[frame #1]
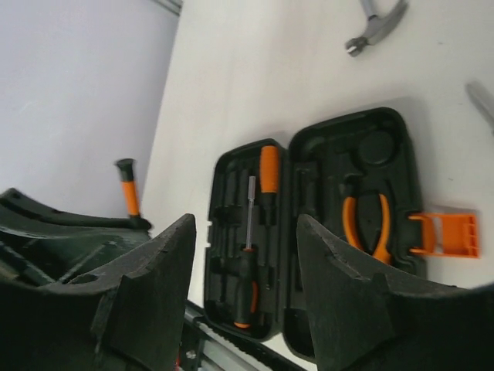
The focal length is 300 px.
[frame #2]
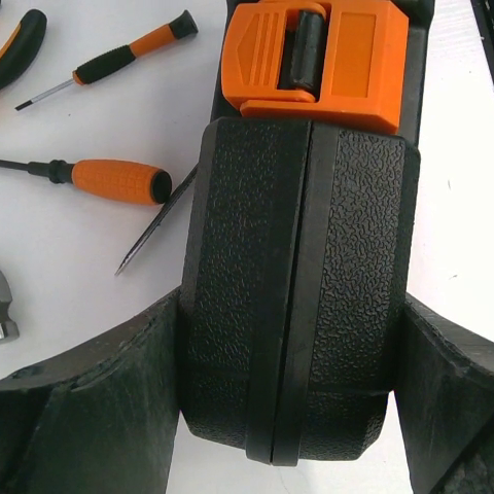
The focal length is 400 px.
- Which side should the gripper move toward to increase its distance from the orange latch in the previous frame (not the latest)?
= left
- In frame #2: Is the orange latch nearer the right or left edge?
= right
